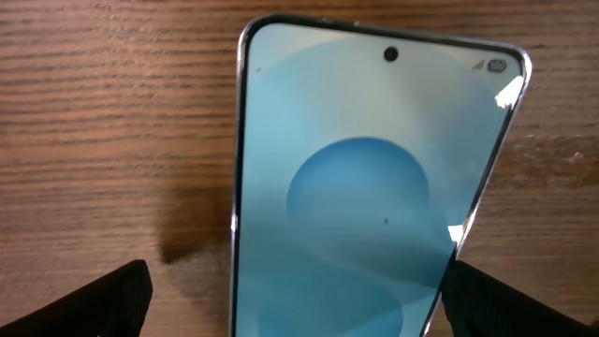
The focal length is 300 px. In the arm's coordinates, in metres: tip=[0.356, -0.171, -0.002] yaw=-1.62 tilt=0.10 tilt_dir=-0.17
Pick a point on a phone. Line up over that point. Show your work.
Phone: pixel (365, 177)
Spot straight below the gripper: (297, 263)
Offset right in the image ~ 0.019 m
Offset up in the image ~ 0.031 m
Image right, in the arm's axes = (cos(yaw), sin(yaw)) = (cos(-1.62), sin(-1.62)) = (-0.049, -0.999)
Image up, in the arm's axes = (-sin(yaw), cos(yaw)) = (0.999, -0.049)
Move = offset right * image right + offset up * image up = 0.019 * (-0.049, -0.999) + 0.031 * (0.999, -0.049) = (0.030, -0.020) m
Target = tip + move = (0.356, -0.171) + (0.030, -0.020) = (0.386, -0.191) m
Length of the move = sqrt(0.030**2 + (-0.020)**2) = 0.036 m
Lined up before the move (within 0.02 m)? 0.036 >= 0.02, so no
